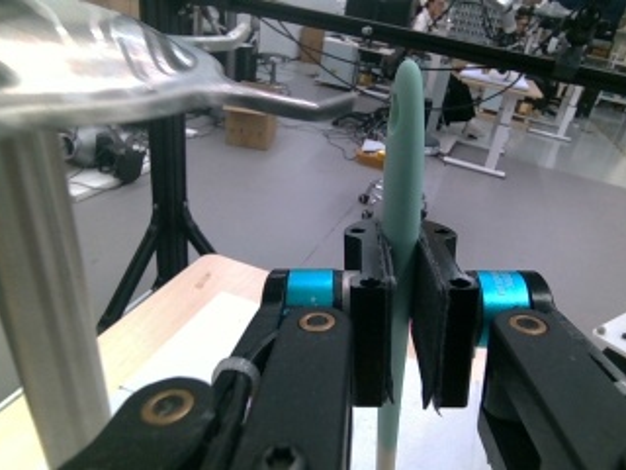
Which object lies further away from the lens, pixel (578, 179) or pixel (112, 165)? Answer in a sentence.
Of the pair pixel (578, 179) and pixel (112, 165), the one farther out is pixel (578, 179).
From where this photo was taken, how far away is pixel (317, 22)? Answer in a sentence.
The estimated depth of pixel (317, 22) from the camera is 1.00 meters.
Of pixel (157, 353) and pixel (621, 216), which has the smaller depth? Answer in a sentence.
From the camera's viewpoint, the closer of pixel (157, 353) and pixel (621, 216) is pixel (157, 353).
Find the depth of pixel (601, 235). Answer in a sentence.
Looking through the camera, pixel (601, 235) is about 2.44 meters away.
